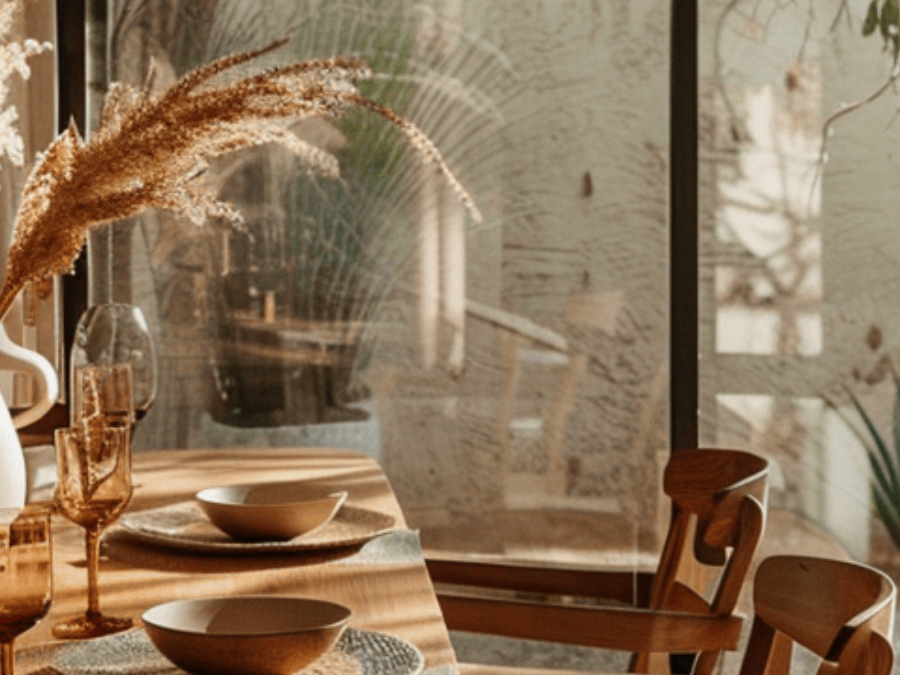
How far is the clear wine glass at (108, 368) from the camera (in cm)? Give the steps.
Edge pixels: (113, 301), (113, 414)
Actual span ≈ 12.6 cm
Span in pixels = 414 - 301 = 113 px
Focal length ≈ 1970 px
Depth = focal length * actual span / span in pixels = 1970 * 12.6 / 113 = 219.7 cm
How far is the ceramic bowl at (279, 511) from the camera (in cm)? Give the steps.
Edge pixels: (195, 501), (346, 492)
Actual span ≈ 17.2 cm
Span in pixels = sqrt((346 - 195)^2 + (501 - 492)^2) = 151 px
Depth = focal length * actual span / span in pixels = 1970 * 17.2 / 151 = 224.4 cm
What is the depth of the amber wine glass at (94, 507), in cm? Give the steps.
Edge pixels: (93, 416), (93, 637)
Actual span ≈ 20.6 cm
Span in pixels = 637 - 416 = 221 px
Depth = focal length * actual span / span in pixels = 1970 * 20.6 / 221 = 183.6 cm
